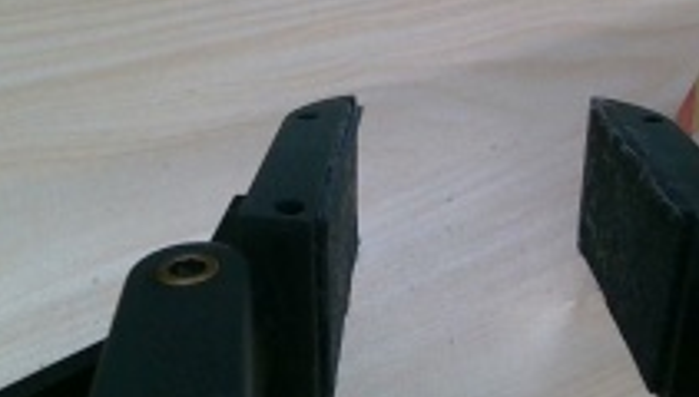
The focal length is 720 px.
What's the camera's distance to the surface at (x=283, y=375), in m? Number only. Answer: 0.088
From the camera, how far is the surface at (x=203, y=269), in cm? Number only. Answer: 7.9
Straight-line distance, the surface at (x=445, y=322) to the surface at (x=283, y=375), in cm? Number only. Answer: 8.6
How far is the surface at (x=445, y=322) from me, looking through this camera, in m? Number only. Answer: 0.168
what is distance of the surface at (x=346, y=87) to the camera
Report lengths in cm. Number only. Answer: 20.6
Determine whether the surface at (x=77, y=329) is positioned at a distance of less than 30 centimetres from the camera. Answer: yes
